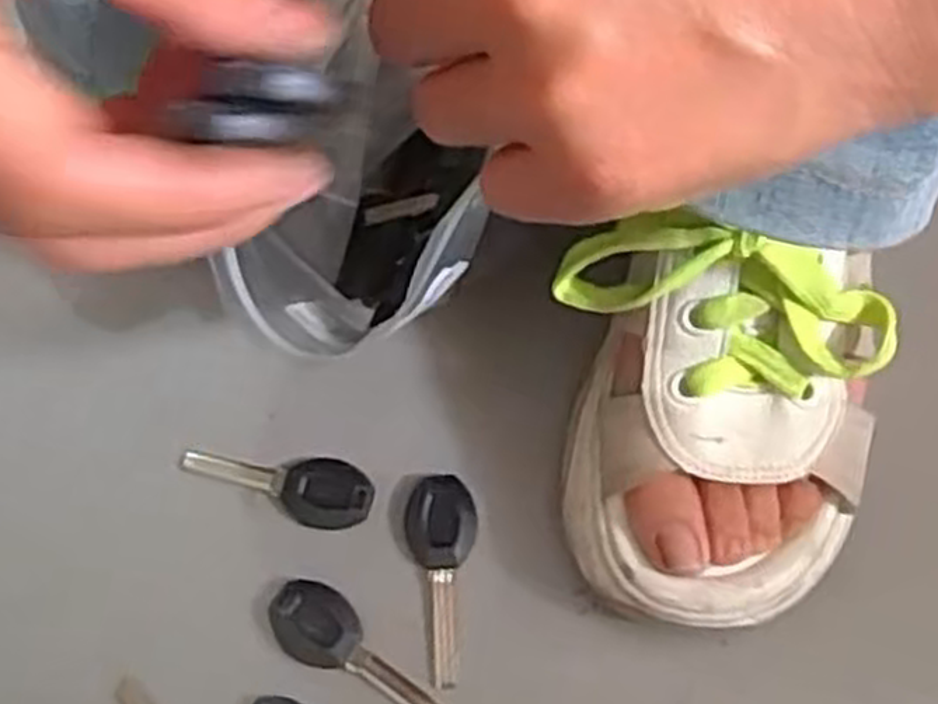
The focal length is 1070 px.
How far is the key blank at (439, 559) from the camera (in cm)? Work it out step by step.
Edge pixels: (438, 475), (438, 690)
Actual size ≈ 7.7 cm
Size in the image = 690 - 475 = 215 px
Distance = focal length × actual size / size in the image = 1070 × 7.7 / 215 = 38.3 cm
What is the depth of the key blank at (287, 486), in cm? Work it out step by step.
Edge pixels: (182, 471), (371, 481)
Actual size ≈ 7.1 cm
Size in the image = √((371 - 182)² + (481 - 471)²) = 189 px
Distance = focal length × actual size / size in the image = 1070 × 7.1 / 189 = 40.2 cm
